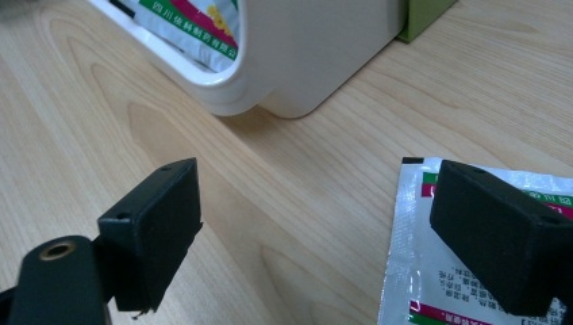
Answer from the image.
| distance between the white sachet seen at 411,271 and point 518,84 (cm) | 13.3 |
| distance between point 226,42 and point 307,225 (cm) | 10.3 |
| distance between point 96,240 and point 245,94 (cm) | 7.1 |
| distance between point 406,133 and point 338,221 (cm) | 6.3 |
| the white sachet seen at 411,271 vs point 406,133 farther | point 406,133 |
| far object point 307,225 vs point 518,84 | point 518,84 |
